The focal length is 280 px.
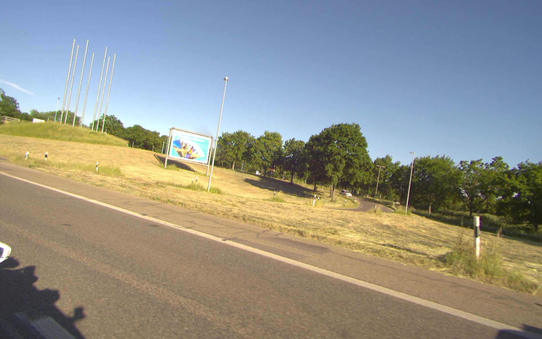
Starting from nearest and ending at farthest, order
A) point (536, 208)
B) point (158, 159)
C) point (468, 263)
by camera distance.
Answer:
point (468, 263)
point (536, 208)
point (158, 159)

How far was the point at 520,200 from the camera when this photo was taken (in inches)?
1581

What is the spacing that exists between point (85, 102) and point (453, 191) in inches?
3268

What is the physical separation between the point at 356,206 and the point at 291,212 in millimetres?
30495

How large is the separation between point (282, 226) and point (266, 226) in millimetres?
567

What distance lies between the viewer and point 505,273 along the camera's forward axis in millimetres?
5856

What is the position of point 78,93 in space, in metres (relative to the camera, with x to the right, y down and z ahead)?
(-42.14, -17.40, 60.65)

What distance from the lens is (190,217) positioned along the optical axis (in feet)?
28.0

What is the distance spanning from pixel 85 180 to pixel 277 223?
1077cm

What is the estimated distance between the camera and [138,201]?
10.4m

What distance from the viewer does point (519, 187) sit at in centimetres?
4012

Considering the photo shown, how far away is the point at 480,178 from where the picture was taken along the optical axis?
50217 millimetres

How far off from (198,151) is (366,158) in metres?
32.3

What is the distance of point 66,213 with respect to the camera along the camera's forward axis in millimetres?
6671

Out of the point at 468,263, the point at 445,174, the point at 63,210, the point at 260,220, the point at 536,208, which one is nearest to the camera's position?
the point at 468,263

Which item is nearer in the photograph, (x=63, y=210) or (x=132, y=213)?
(x=63, y=210)

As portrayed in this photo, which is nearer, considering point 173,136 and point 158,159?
point 173,136

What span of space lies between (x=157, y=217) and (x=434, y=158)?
67.5 meters

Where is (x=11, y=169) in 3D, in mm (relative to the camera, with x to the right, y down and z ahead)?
(-14438, -383, 15433)

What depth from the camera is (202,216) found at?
909cm

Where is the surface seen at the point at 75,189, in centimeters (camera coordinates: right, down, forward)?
(-791, 48, 1118)

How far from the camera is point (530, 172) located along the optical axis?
40970 mm

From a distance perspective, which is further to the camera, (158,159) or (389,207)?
(158,159)
